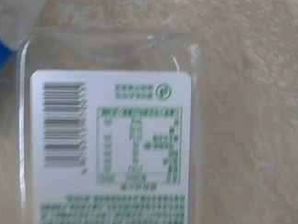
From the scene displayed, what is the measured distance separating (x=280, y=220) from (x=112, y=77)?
11.0cm

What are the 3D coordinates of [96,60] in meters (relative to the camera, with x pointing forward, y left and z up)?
(0.157, 0.023, 0.023)

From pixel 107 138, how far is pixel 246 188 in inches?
3.20

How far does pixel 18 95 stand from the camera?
153 millimetres

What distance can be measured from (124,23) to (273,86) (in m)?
0.072

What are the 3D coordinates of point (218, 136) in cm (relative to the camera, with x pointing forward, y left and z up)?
(16.5, -3.1, -1.1)

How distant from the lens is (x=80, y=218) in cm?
11.7

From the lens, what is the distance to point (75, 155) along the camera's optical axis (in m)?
0.116

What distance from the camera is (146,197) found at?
12.0 centimetres

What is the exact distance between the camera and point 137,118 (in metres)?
0.118

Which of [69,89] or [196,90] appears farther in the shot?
[196,90]

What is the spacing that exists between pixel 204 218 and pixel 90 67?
0.282ft

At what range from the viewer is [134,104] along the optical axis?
0.117 m

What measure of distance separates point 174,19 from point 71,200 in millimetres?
90

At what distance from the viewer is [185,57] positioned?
162 mm

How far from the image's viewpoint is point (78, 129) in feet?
0.379

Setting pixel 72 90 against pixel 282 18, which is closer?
pixel 72 90

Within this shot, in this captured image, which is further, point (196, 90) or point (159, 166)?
point (196, 90)

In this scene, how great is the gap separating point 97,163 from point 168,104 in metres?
0.031

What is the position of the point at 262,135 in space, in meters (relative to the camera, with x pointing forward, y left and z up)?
(0.168, -0.051, -0.011)

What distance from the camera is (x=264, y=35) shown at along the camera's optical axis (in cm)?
16.7
